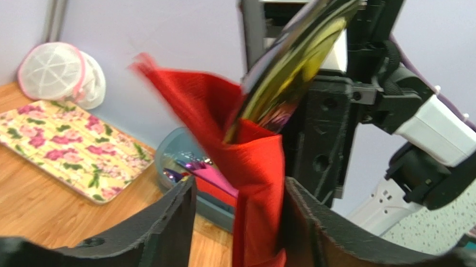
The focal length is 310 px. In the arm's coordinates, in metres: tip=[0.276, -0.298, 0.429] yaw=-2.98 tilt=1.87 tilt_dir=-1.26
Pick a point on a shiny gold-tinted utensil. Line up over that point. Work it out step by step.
Shiny gold-tinted utensil: pixel (292, 61)
Spot straight below the gripper: below the picture
Gap right in the picture: about -0.007 m
Gap up in the picture: about 0.003 m
Picture right, in the arm's axes = (cos(yaw), sin(yaw)) = (cos(-2.98), sin(-2.98)) = (-0.987, -0.161)
Picture up, in the arm's axes = (-sin(yaw), cos(yaw)) = (0.161, -0.987)
Move = gap right * picture right + gap up * picture up = -0.007 * (-0.987, -0.161) + 0.003 * (0.161, -0.987) = (0.007, -0.002) m
New position = tip + move = (0.276, -0.298) + (0.007, -0.002) = (0.283, -0.300) m
Distance to move = sqrt(0.007^2 + (-0.002)^2) = 0.007 m
Lined up before moving (within 0.02 m)? 0.007 < 0.02, so yes
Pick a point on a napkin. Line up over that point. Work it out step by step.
Napkin: pixel (253, 186)
Spot straight below the gripper: below the picture
Gap right in the picture: about -0.003 m
Gap up in the picture: about -0.025 m, ignoring height (the point only appears above the landing spot because of the viewpoint)
Picture right, in the arm's axes = (cos(yaw), sin(yaw)) = (cos(-2.98), sin(-2.98)) = (-0.987, -0.161)
Picture up, in the arm's axes = (-sin(yaw), cos(yaw)) = (0.161, -0.987)
Move = gap right * picture right + gap up * picture up = -0.003 * (-0.987, -0.161) + (-0.025) * (0.161, -0.987) = (-0.001, 0.025) m
New position = tip + move = (0.276, -0.298) + (-0.001, 0.025) = (0.275, -0.273) m
Distance to move = sqrt((-0.001)^2 + 0.025^2) = 0.025 m
Lined up before moving (within 0.02 m)? 0.025 >= 0.02, so no
